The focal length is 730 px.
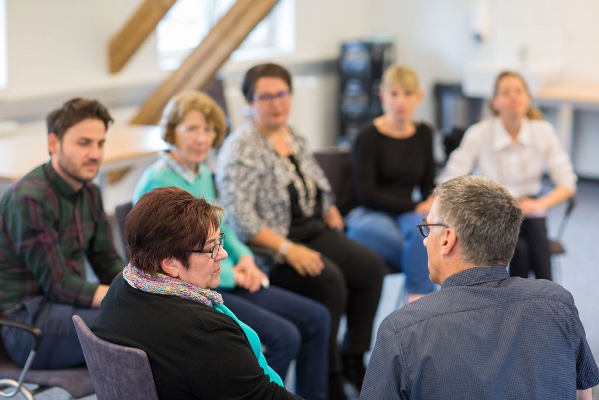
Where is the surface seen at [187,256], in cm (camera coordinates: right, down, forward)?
(-25, 12, 162)

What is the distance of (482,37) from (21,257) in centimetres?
530

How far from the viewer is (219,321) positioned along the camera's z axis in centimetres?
158

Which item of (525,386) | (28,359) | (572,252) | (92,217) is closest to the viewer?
(525,386)

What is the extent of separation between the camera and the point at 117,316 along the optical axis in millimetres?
1570

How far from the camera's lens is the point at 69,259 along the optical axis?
7.67 feet

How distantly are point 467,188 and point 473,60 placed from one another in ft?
17.9

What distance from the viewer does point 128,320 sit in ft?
5.08

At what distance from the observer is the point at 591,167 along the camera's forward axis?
6.31m

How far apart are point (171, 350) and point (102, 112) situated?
112 cm

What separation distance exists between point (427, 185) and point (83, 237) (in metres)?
1.81

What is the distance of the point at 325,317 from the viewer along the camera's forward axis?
8.61 ft

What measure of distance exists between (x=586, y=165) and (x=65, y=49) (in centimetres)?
437

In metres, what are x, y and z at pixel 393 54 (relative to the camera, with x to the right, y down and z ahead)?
(0.92, -1.41, 7.09)

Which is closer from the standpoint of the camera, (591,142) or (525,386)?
(525,386)

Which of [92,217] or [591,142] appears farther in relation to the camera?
[591,142]

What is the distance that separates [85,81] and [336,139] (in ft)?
10.2

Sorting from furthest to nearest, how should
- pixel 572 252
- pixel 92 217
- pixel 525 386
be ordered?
1. pixel 572 252
2. pixel 92 217
3. pixel 525 386

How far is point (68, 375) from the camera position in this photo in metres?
2.08

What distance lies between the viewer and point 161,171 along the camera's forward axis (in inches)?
101

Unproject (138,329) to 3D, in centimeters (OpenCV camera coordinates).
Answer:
(-34, 27, 153)

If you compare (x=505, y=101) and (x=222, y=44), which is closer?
(x=505, y=101)

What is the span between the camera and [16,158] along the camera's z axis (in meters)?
3.37
